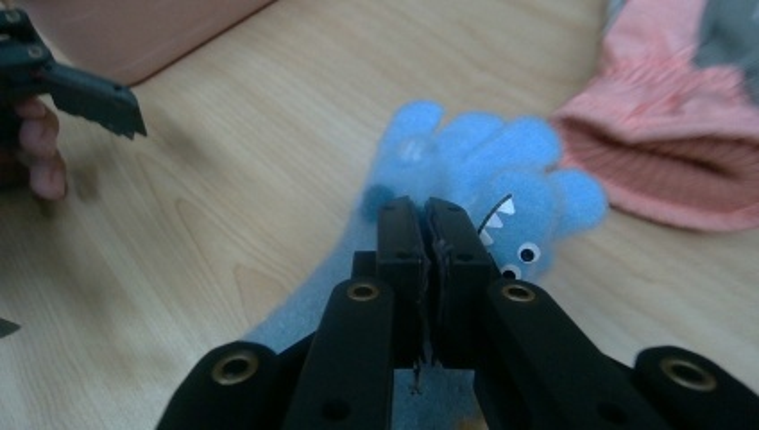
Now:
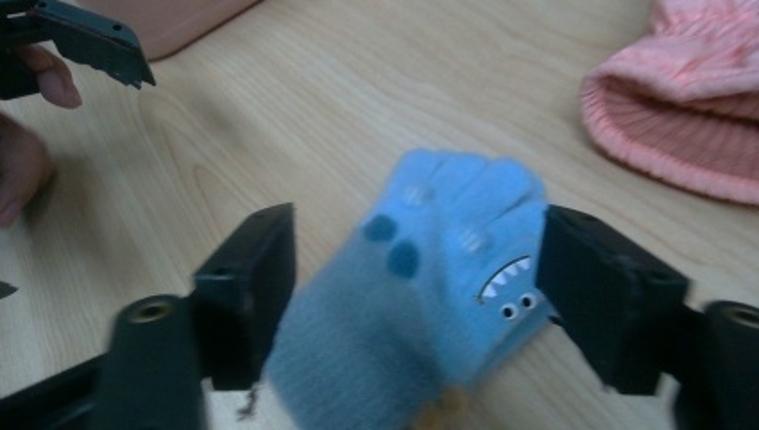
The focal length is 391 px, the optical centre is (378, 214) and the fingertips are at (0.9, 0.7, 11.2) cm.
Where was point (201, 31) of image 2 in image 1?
[171, 58]
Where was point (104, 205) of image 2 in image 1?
[81, 242]
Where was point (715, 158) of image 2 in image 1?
[660, 188]
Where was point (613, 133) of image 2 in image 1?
[575, 164]
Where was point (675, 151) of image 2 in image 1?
[628, 182]
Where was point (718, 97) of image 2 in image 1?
[660, 141]
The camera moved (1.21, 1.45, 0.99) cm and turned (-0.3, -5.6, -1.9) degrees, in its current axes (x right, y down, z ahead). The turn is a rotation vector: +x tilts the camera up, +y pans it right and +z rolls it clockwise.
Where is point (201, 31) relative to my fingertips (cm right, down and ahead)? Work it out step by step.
Match in image 1: (171, 58)
Lens distortion: small
With the camera's turn undone = (171, 58) rotated by (0.3, 5.6, 1.9) degrees = (222, 57)
Parallax in y = 57 − 31 = 26 px
Pixels from centre = 57 − 214 = -157 px
Depth = (focal length × move down − pixels from centre × move ahead) / parallax = (391 × 1.45 − (-157) × 0.99) / 26 = (566.95 − (-155.43)) / 26 = 722.38 / 26 = 27.8 cm
Right of the camera ≈ -12.8 cm
Down from the camera ≈ -13.2 cm
From the fingertips = (right, down, depth) − fingertips = (-12.8, -13.2, 27.8) − (0.9, 0.7, 11.2) = (-13.7, -13.9, 16.6) cm
Between the fingers? no
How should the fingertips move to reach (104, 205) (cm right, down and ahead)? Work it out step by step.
Match in image 1: (81, 242)
Lens distortion: small
With the camera's turn undone = (81, 242) rotated by (0.3, 5.6, 1.9) degrees = (137, 230)
Parallax in x = 137 − 104 = 33 px
Pixels from centre = 137 − 378 = -241 px
Depth = (focal length × move right − pixels from centre × move ahead) / parallax = (391 × 1.21 − (-241) × 0.99) / 33 = (473.11 − (-238.59)) / 33 = 711.7 / 33 = 21.6 cm
Right of the camera ≈ -15.3 cm
Down from the camera ≈ -0.5 cm
From the fingertips = (right, down, depth) − fingertips = (-15.3, -0.5, 21.6) − (0.9, 0.7, 11.2) = (-16.2, -1.2, 10.4) cm
Between the fingers? no
